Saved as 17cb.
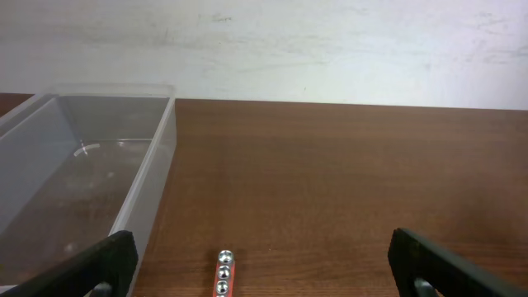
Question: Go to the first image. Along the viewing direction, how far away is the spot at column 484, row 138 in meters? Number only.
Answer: 0.538

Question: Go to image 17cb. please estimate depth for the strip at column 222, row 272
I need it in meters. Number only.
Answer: 0.262

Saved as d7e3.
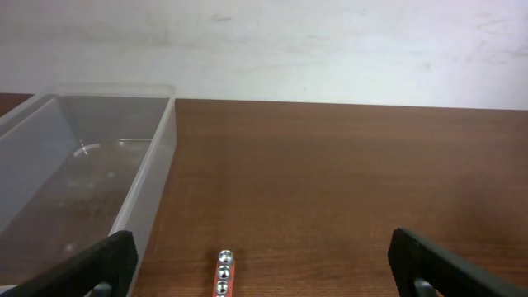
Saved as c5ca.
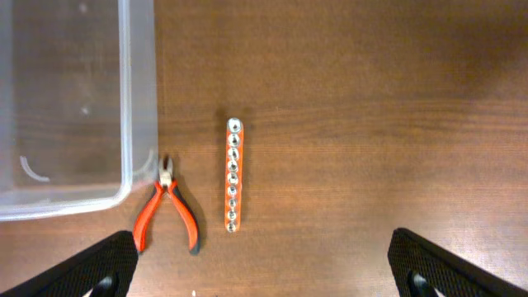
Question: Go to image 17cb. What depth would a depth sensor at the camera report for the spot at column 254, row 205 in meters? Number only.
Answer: 0.358

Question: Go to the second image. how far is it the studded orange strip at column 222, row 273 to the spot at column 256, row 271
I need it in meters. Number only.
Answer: 0.039

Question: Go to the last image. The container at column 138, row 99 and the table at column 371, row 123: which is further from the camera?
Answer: table

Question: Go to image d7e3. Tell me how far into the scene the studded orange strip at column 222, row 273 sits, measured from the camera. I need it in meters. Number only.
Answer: 0.261

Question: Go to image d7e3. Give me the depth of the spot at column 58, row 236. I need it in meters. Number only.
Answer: 0.301

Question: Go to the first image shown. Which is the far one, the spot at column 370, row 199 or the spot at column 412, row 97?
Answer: spot at column 412, row 97

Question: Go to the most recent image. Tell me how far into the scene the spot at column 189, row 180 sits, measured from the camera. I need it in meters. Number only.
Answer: 0.304

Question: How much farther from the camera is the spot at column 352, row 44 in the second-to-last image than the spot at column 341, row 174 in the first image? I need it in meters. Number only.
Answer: 0.141

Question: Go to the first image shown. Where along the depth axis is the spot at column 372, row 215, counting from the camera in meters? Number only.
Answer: 0.355

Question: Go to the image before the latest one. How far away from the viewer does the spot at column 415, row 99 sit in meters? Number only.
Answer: 0.639

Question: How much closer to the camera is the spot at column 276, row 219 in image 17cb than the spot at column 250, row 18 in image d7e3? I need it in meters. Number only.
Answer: 0.185

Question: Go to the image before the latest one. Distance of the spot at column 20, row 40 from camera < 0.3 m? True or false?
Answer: false

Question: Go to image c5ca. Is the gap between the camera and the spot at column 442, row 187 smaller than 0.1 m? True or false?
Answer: false

